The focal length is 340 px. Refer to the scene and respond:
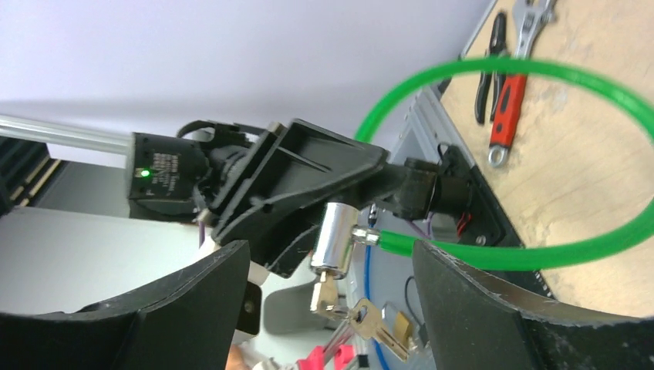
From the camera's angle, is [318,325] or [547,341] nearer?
[547,341]

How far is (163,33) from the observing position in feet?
1.945

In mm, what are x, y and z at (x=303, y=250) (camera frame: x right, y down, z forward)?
(-22, 44, 243)

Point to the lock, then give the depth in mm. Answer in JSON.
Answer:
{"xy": [335, 240], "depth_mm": 183}

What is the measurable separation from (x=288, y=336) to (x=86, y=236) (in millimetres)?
1745

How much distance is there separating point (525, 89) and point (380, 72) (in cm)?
30.3

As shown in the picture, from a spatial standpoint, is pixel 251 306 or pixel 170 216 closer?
pixel 251 306

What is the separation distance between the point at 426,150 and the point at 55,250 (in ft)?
9.660

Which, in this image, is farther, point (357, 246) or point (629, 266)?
point (357, 246)

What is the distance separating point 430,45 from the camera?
2.142ft

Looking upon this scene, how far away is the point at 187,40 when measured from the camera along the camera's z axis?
1.991 ft

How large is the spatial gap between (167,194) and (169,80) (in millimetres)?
482

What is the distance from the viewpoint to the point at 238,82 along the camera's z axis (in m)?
0.674

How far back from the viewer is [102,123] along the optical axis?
28.05 inches

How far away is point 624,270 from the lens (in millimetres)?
312

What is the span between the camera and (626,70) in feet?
1.097

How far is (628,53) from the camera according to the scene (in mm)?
335

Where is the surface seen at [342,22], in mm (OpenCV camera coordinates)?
(16, -305, 610)
